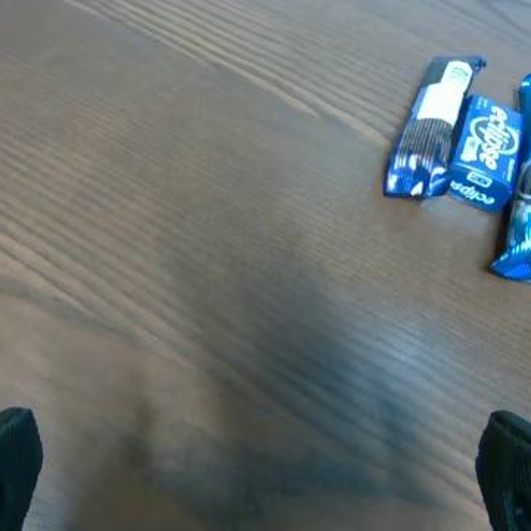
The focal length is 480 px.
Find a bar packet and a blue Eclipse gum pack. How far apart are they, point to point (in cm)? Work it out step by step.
Bar packet: at (418, 179), depth: about 25.9 cm
Blue Eclipse gum pack: at (483, 167), depth: about 26.6 cm
Offset in the image plane: about 4.0 cm
Depth offset = 26.6 - 25.9 = 0.7 cm
Straight-line distance = sqrt(offset in the image plane^2 + depth offset^2) = sqrt(4.0^2 + 0.7^2) = 4.1 cm
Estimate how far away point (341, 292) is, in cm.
23.3
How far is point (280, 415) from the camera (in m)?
0.195
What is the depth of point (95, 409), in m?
0.184
